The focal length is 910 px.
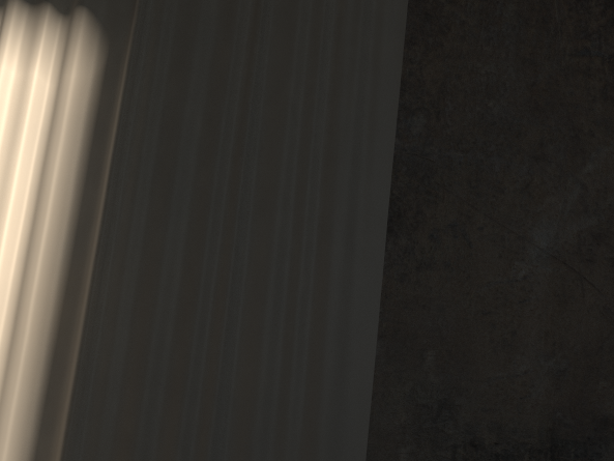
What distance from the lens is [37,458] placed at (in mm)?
4787

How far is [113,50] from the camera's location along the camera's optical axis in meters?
5.72

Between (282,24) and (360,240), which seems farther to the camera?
(282,24)

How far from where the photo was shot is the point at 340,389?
5.03 metres

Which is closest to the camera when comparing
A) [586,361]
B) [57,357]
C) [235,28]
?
[57,357]

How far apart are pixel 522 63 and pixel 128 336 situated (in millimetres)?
3095

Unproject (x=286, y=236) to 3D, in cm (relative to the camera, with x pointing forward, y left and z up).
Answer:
(535, 12, -4)

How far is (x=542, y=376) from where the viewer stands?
5332 millimetres

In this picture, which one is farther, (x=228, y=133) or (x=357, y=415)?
(x=228, y=133)

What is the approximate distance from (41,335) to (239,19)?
2.25 m

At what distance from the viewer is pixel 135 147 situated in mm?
5487

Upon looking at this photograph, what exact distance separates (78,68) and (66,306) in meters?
1.42

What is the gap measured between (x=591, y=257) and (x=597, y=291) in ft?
0.74

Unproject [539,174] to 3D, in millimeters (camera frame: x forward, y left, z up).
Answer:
(5836, -1479, 353)

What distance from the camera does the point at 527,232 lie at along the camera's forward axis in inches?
223

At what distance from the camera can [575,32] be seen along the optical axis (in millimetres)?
6250

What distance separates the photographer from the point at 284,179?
5.46 m

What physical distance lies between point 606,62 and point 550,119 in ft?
1.98

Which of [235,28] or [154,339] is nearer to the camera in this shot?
[154,339]

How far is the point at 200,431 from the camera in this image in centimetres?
487

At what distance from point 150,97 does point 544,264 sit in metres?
2.56

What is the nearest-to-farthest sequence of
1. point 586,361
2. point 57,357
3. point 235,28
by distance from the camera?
1. point 57,357
2. point 586,361
3. point 235,28

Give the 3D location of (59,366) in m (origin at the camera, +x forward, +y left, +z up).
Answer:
(4.97, 1.34, -0.74)
